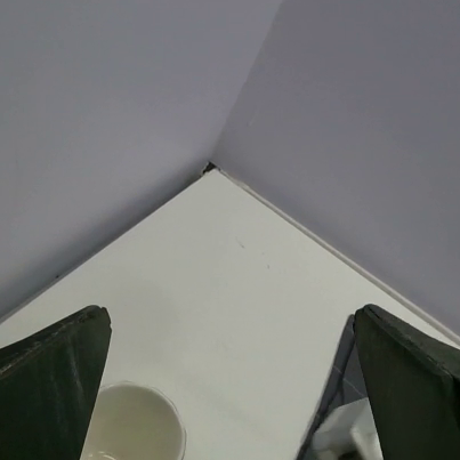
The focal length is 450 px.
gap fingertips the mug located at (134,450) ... 28 centimeters
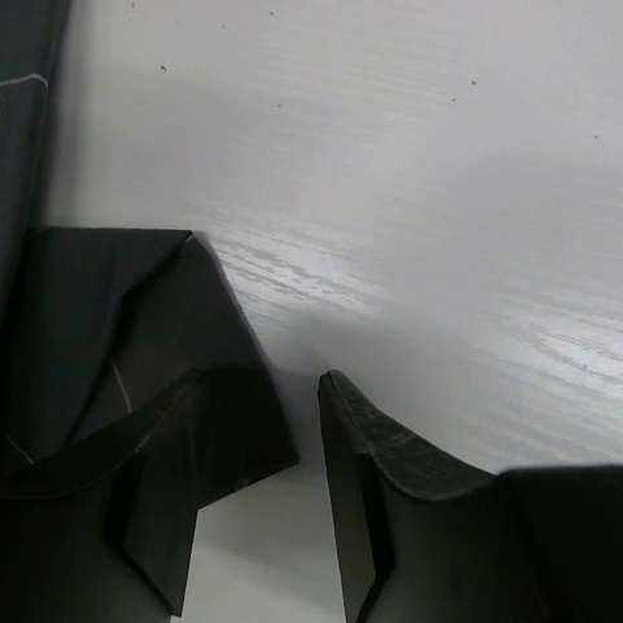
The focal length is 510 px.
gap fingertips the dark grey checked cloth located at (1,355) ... 9 centimeters
